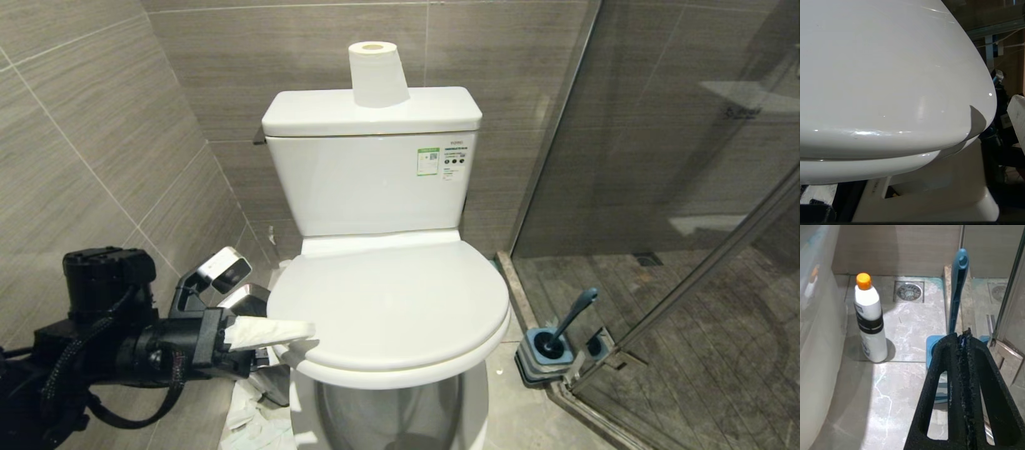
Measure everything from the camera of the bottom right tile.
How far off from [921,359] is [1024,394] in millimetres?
375

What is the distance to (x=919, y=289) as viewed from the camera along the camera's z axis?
1083mm

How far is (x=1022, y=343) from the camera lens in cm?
49.9

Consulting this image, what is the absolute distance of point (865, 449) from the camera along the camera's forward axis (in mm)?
741

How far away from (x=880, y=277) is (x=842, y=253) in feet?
0.485

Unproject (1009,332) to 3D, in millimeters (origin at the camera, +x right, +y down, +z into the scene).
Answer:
(155, -8, 508)

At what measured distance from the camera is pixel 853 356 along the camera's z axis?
36.49 inches

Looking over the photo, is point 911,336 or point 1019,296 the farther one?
point 911,336

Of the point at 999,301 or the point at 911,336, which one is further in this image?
the point at 911,336

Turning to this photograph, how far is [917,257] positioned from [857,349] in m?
0.370

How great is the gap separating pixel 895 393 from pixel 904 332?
21.0 cm

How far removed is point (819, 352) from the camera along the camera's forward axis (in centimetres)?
70.0

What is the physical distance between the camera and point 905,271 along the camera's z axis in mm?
1116

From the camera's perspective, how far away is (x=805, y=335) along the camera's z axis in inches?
20.96

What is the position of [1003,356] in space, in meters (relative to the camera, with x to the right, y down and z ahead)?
(0.159, 0.034, 0.557)

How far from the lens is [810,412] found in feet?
2.264

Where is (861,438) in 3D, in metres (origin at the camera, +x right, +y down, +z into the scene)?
(-0.122, 0.242, 0.761)

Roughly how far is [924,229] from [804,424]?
658 mm

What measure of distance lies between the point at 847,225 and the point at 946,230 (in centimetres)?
29.8

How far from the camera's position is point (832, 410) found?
81.3cm
